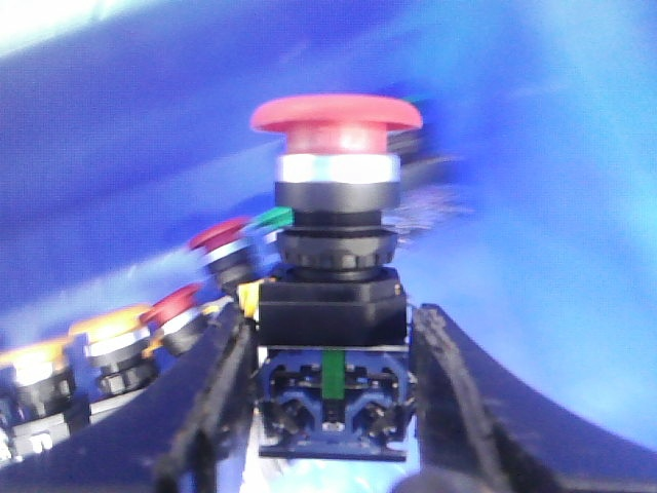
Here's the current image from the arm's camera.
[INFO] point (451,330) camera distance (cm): 10
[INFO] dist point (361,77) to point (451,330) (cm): 21
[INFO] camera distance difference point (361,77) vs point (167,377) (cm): 20
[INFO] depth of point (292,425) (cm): 11
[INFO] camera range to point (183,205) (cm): 32
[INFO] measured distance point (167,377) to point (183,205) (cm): 25
